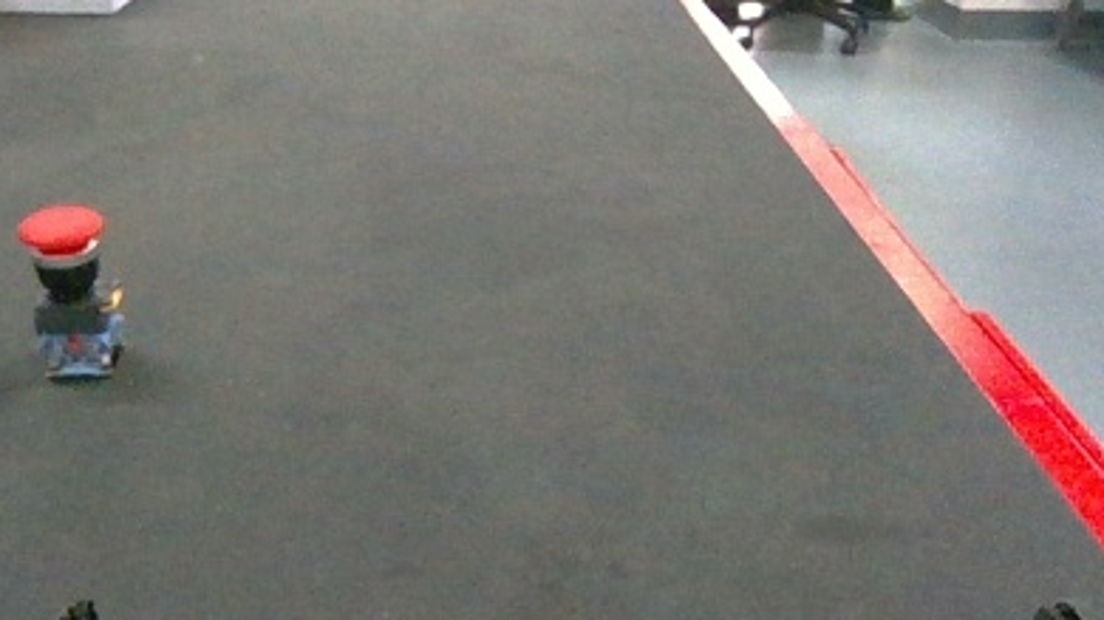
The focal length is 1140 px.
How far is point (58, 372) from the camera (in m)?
0.552
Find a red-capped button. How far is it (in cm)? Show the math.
Location: (60, 230)
Edges: (18, 230), (103, 230)
Size in the image = 103 - 18 = 85 px
Actual size ~ 3.9 cm
Distance = focal length * actual size / size in the image = 1140 * 3.9 / 85 = 52.3 cm
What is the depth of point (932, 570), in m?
0.442
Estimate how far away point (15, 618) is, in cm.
41.4
